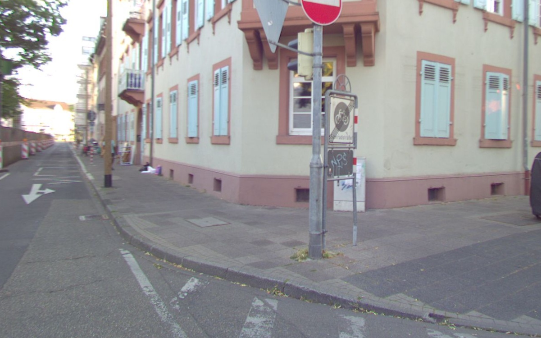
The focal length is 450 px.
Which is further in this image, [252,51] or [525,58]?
[525,58]

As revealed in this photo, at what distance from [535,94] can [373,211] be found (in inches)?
272

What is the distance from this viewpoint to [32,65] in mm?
45106

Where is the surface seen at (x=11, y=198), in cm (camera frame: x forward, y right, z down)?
(1160, -667, 74)

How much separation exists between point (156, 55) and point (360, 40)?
39.0 ft

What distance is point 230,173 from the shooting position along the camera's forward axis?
10.2 meters

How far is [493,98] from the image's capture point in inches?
429

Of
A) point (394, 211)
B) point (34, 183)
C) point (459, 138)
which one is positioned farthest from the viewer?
point (34, 183)

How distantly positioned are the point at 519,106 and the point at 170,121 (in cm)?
1092

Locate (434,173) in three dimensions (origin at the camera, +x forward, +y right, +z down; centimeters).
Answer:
(984, 357, 8)

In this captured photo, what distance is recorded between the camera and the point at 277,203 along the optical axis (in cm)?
943

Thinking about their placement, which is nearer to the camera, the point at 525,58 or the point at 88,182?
the point at 525,58

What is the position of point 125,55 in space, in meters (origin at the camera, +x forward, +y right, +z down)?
(28.39, -9.31, -7.08)

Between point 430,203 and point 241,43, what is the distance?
5.26 metres

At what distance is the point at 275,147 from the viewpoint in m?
9.46

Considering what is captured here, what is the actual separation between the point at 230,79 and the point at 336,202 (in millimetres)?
3741

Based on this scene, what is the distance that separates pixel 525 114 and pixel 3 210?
42.0 ft

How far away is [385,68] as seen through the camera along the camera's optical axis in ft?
28.9

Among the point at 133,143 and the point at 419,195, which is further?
the point at 133,143

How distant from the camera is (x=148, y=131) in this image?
21.2m

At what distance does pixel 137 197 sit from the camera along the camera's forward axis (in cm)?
1146

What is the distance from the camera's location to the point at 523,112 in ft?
38.8

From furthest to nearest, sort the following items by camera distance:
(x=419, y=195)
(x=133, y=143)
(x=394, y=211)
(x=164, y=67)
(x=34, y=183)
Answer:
(x=133, y=143) > (x=164, y=67) > (x=34, y=183) > (x=419, y=195) > (x=394, y=211)
